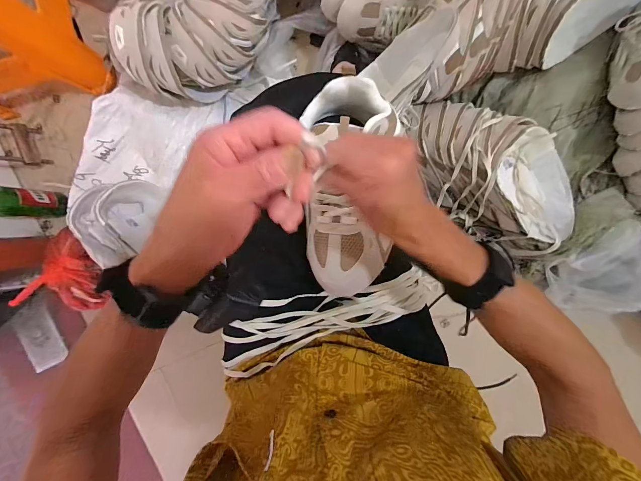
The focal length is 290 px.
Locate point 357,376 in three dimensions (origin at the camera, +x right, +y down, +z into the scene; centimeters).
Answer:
(4.3, 15.8, 33.4)

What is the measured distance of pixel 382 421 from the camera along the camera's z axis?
295mm

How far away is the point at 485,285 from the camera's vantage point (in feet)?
0.799

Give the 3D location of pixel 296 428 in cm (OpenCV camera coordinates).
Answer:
(-2.2, 17.2, 26.3)

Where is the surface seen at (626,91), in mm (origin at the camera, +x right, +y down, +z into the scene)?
(527, -256, 495)

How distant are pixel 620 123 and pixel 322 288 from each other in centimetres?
61.5

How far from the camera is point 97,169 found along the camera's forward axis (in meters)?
0.647

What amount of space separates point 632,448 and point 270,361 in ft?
1.129

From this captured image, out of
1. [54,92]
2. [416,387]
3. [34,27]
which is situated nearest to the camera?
[416,387]

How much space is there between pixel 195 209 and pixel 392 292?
276mm

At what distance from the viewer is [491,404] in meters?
0.678

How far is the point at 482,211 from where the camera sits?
60.1cm

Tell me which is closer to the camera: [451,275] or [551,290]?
[451,275]

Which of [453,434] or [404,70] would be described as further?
[404,70]

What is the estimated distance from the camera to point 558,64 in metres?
0.582

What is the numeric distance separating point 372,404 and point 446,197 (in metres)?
0.478

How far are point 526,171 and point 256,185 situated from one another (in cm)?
63.8

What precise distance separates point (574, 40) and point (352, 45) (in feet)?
1.441

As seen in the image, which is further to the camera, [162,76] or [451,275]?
[162,76]

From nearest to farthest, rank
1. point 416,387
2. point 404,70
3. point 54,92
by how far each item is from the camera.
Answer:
point 416,387 < point 404,70 < point 54,92

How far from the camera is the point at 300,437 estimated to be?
0.260m

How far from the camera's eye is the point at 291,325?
1.283 ft

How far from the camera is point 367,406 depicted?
1.000 feet
